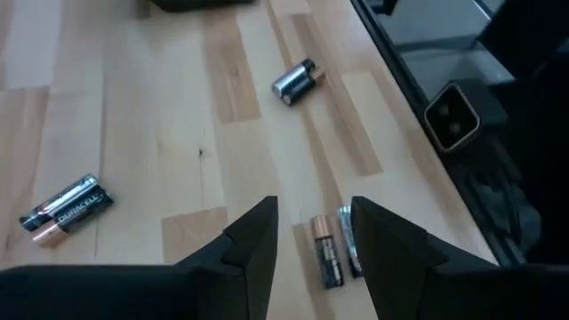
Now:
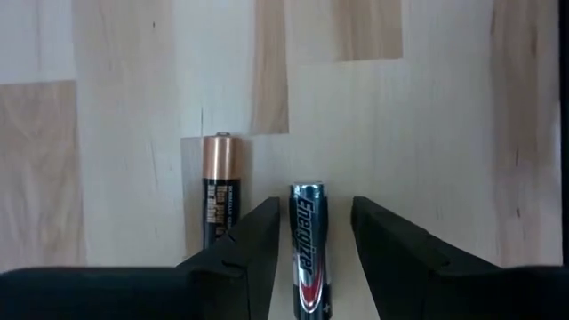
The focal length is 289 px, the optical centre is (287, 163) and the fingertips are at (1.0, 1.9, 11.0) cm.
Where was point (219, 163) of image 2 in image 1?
[322, 228]
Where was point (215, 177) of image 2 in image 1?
[322, 235]
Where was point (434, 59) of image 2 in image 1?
[397, 175]
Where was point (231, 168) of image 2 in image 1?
[328, 230]
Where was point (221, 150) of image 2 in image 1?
[321, 222]
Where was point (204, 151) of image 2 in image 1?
[311, 225]
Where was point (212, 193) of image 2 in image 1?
[325, 243]
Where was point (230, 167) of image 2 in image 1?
[327, 229]
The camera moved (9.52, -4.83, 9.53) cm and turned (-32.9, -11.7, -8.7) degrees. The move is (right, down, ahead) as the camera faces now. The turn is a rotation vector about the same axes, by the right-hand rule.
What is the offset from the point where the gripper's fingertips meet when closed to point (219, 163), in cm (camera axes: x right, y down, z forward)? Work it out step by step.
In image 1: (322, 228)
Lens distortion: small
Corrected for the turn = (322, 228) rotated by (32.9, 11.7, 8.7) degrees = (390, 66)
Shift in x = 390 - 219 = 171 px
Pixels from centre = 390 - 287 = 103 px
Depth = (focal length × move right - pixels from centre × move ahead) / shift = (289 × 9.52 - 103 × 9.53) / 171 = (2751.28 - 981.59) / 171 = 1769.69 / 171 = 10.3 cm
Right of the camera = (x - centre x) × depth / focal length = (219 - 287) × 10.3 / 289 = -2.4 cm
Down from the camera = (y - centre y) × depth / focal length = (163 - 163) × 10.3 / 289 = 0.0 cm
Offset = (right, down, depth) - fingertips = (-2.4, 0.0, 10.3) - (1.0, 1.9, 11.0) = (-3.4, -1.9, -0.7) cm
Is that point where the fingertips would close? no
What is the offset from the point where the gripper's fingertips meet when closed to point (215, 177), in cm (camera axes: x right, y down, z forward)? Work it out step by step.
In image 1: (322, 235)
Lens distortion: small
Corrected for the turn = (322, 235) rotated by (32.9, 11.7, 8.7) degrees = (388, 73)
Shift in x = 388 - 215 = 173 px
Pixels from centre = 388 - 287 = 101 px
Depth = (focal length × move right - pixels from centre × move ahead) / shift = (289 × 9.52 - 101 × 9.53) / 173 = (2751.28 - 962.53) / 173 = 1788.75 / 173 = 10.3 cm
Right of the camera = (x - centre x) × depth / focal length = (215 - 287) × 10.3 / 289 = -2.6 cm
Down from the camera = (y - centre y) × depth / focal length = (177 - 163) × 10.3 / 289 = 0.5 cm
Offset = (right, down, depth) - fingertips = (-2.6, 0.5, 10.3) - (1.0, 1.9, 11.0) = (-3.6, -1.4, -0.7) cm
Is that point where the fingertips would close? maybe
